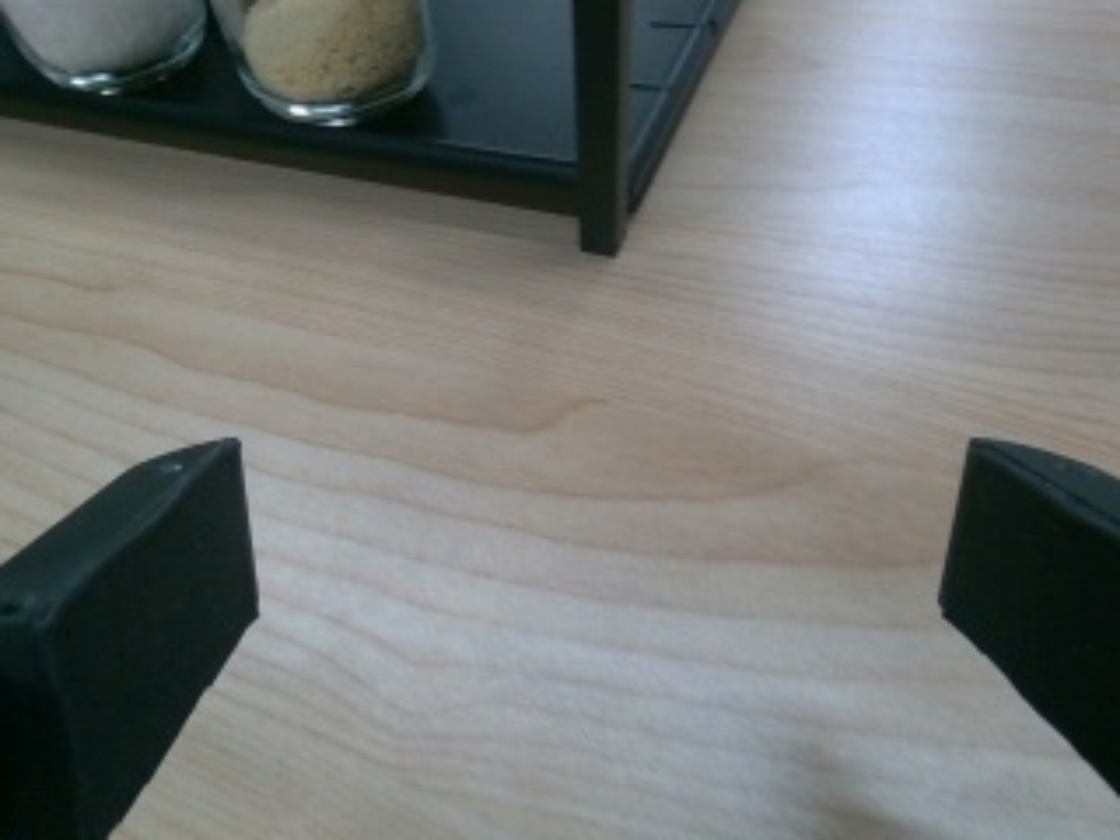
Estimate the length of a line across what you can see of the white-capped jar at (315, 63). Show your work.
Actual size ≈ 5.4 cm
Edge pixels: (239, 63), (432, 63)
Apparent size = 432 - 239 = 193 px
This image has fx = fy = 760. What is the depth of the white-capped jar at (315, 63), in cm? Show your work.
Distance from the camera = focal length * actual size / apparent size = 760 * 5.4 / 193 = 21.3 cm
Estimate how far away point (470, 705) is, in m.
0.129
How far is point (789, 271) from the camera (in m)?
0.189
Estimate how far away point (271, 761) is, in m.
0.126
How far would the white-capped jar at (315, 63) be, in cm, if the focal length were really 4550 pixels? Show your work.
Distance from the camera = focal length * actual size / apparent size = 4550 * 5.4 / 193 = 127.3 cm
